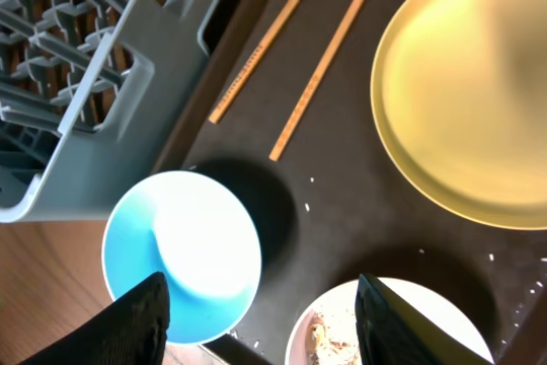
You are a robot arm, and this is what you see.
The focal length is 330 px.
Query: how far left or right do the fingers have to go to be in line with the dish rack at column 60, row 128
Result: 11.7cm left, more or less.
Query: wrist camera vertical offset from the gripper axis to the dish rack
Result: Estimate: 2.0cm up.
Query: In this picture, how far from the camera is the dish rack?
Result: It's 19.1cm away.
